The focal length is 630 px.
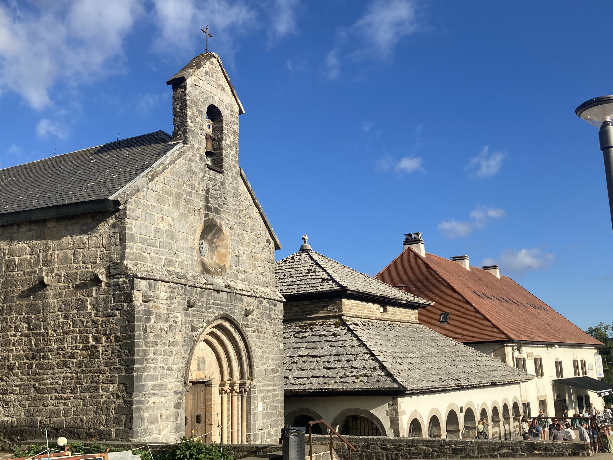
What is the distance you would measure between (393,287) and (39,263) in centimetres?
1774

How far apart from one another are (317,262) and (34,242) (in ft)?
44.4

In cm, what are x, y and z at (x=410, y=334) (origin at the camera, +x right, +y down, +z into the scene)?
(425, 427, 2603)

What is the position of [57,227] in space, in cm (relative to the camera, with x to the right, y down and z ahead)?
(-619, -5, 1556)

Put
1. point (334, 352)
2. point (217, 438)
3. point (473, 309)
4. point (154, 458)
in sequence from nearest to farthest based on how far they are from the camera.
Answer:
point (154, 458) → point (217, 438) → point (334, 352) → point (473, 309)

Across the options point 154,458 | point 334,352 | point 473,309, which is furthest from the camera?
point 473,309

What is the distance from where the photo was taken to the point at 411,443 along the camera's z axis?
14.2 meters

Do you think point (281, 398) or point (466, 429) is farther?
point (466, 429)

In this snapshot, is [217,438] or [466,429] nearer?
[217,438]

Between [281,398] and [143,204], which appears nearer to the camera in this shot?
[143,204]

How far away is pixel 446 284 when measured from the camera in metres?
36.5

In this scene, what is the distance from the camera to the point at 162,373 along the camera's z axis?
1476 cm

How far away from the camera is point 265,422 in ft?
61.6

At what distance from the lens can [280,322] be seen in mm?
20372

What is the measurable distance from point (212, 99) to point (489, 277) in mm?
33077

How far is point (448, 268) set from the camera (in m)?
40.3

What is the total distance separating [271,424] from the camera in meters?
19.0

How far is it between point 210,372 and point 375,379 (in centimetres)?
537

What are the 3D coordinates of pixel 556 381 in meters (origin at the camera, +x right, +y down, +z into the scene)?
(14.81, 8.99, 37.94)

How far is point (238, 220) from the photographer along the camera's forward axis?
19.1 m

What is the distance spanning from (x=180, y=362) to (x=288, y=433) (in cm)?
569

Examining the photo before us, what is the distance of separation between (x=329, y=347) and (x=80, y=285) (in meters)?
10.1

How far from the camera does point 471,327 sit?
1350 inches
